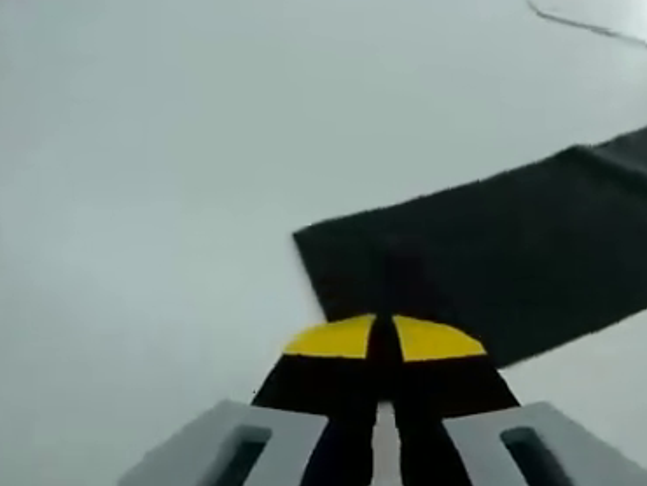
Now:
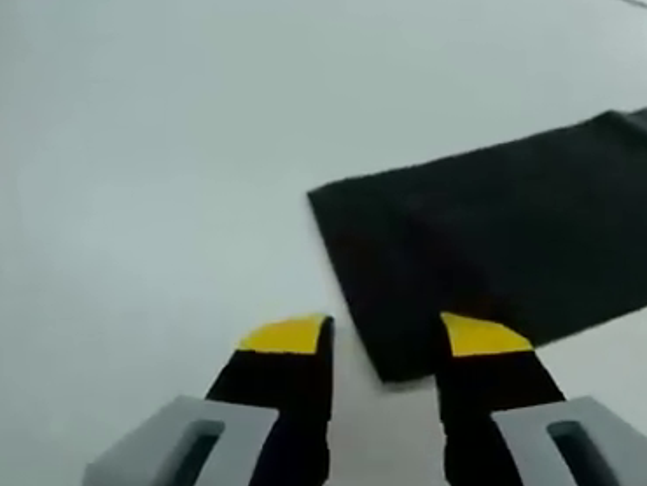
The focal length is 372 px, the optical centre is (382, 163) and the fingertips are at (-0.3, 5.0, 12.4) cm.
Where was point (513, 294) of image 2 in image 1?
[483, 321]
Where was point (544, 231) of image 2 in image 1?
[513, 263]
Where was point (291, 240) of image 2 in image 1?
[276, 276]
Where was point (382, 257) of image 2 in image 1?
[363, 292]
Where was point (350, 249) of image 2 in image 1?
[334, 285]
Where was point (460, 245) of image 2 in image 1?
[435, 279]
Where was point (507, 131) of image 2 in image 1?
[478, 170]
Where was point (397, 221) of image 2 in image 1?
[377, 258]
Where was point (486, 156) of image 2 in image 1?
[459, 194]
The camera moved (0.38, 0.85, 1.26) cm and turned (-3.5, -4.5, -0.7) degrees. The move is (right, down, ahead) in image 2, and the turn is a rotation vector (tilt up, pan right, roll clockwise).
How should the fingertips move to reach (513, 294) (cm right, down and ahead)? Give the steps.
Match in image 1: (483, 321)
Lens distortion: too large to triangulate
Estimated depth ≈ 13.6 cm
Right of the camera ≈ 5.2 cm
Down from the camera ≈ 5.3 cm
Offset = (right, down, depth) - fingertips = (5.2, 5.3, 13.6) - (-0.3, 5.0, 12.4) = (5.5, 0.3, 1.2) cm
Between the fingers? no
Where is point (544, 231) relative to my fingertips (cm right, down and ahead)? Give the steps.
Match in image 1: (513, 263)
Lens distortion: too large to triangulate
Estimated depth ≈ 15.3 cm
Right of the camera ≈ 7.2 cm
Down from the camera ≈ 3.0 cm
Offset = (right, down, depth) - fingertips = (7.2, 3.0, 15.3) - (-0.3, 5.0, 12.4) = (7.5, -2.0, 2.9) cm
Between the fingers? no
